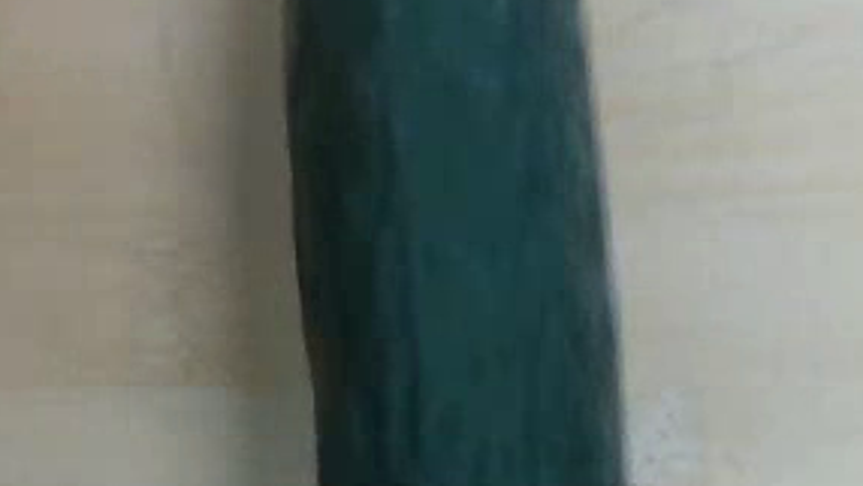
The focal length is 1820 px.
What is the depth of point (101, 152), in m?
0.265
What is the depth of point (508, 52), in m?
0.195
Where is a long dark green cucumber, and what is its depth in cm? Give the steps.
Pixel: (457, 291)
Edges: (306, 330), (610, 301)
Apparent span = sqrt((610 - 306)^2 + (330 - 301)^2) = 305 px
Actual span: about 3.2 cm
Distance from the camera = focal length * actual span / apparent span = 1820 * 3.2 / 305 = 19.1 cm
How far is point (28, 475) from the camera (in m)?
0.250
